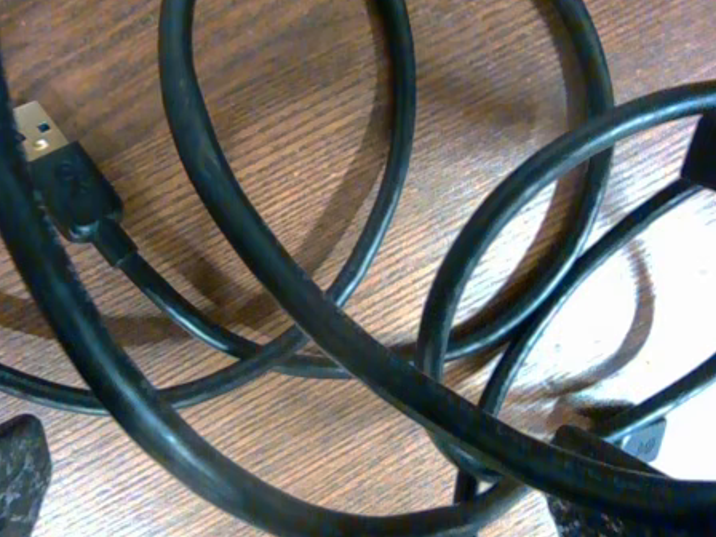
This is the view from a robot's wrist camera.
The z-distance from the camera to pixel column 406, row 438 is 15.1 centimeters.
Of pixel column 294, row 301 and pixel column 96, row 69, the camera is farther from pixel column 96, row 69.
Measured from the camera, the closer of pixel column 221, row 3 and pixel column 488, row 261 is pixel column 221, row 3.
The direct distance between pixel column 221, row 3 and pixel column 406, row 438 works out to 12.5 centimeters.
